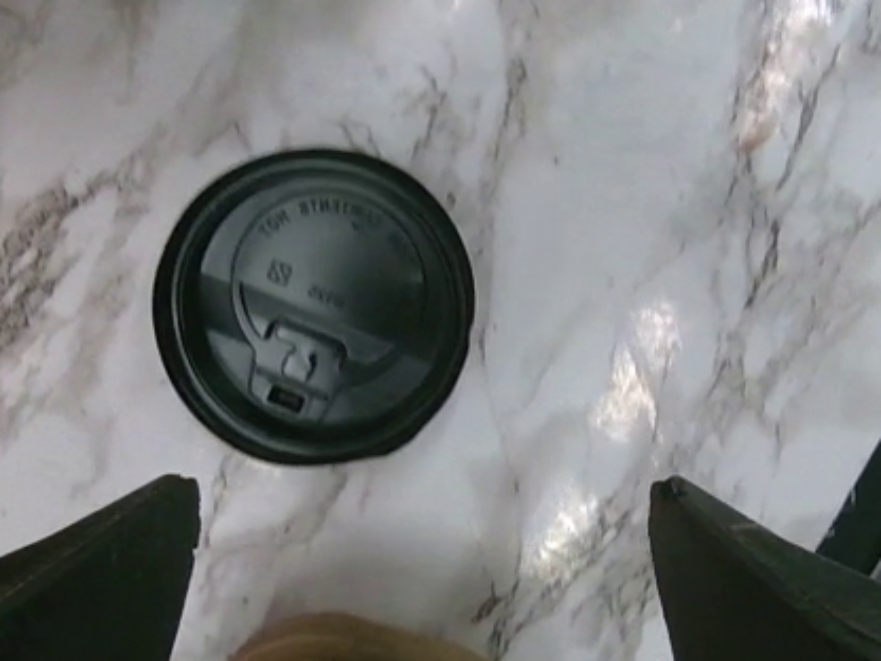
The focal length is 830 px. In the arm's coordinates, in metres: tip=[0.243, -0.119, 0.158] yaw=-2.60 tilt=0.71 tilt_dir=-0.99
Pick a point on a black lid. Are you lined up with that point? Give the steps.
Black lid: pixel (312, 282)
Spot straight below the gripper: (446, 404)
Gap right in the picture ≈ -0.040 m
Gap up in the picture ≈ 0.035 m
Picture right, in the arm's axes = (cos(yaw), sin(yaw)) = (cos(-2.60), sin(-2.60)) = (-0.857, -0.516)
Picture up, in the arm's axes = (-sin(yaw), cos(yaw)) = (0.516, -0.857)
Move = gap right × picture right + gap up × picture up = -0.040 × (-0.857, -0.516) + 0.035 × (0.516, -0.857) = (0.052, -0.009) m
Goal = tip + move = (0.243, -0.119) + (0.052, -0.009) = (0.295, -0.128) m
Distance to move = √(0.052² + (-0.009)²) = 0.053 m
Lined up (within 0.02 m)? 0.053 ≥ 0.02, so no
